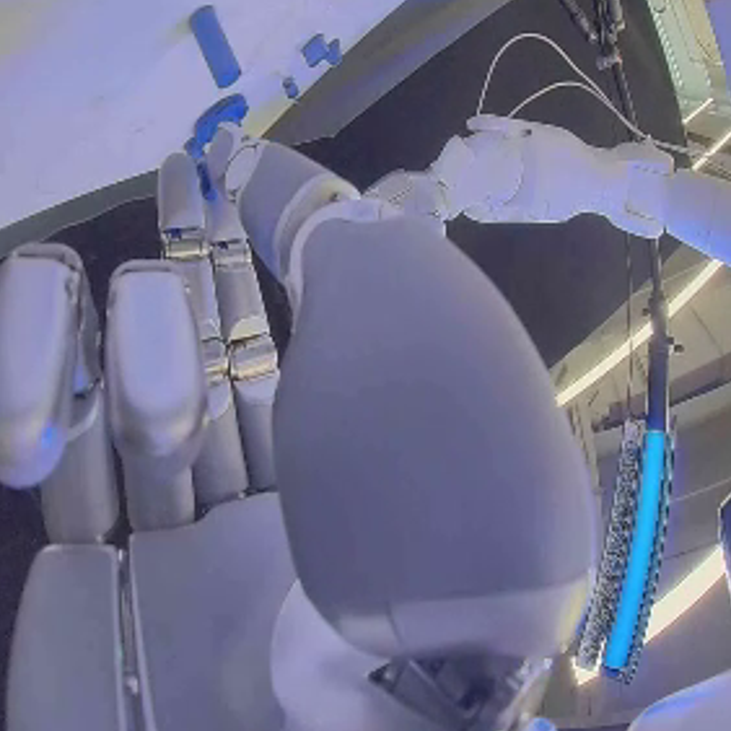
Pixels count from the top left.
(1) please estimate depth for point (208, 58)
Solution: ~140 millimeters
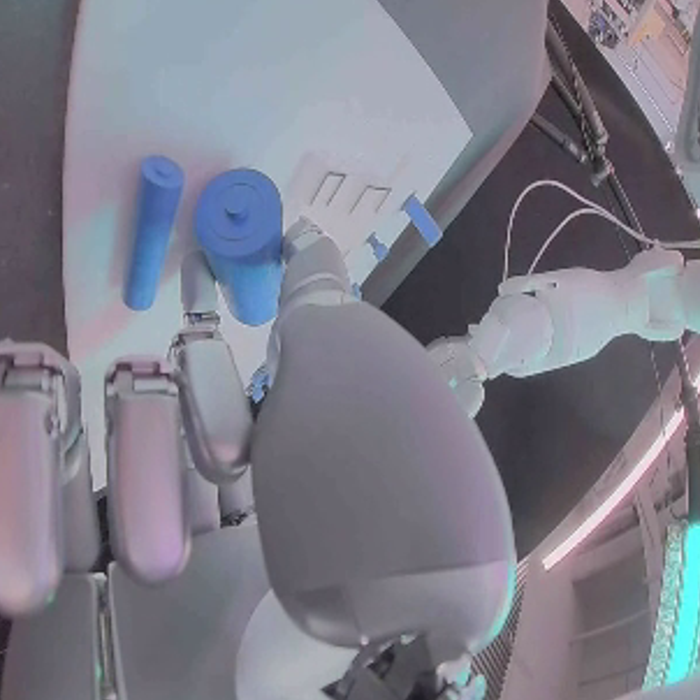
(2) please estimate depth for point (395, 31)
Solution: ~116 millimeters
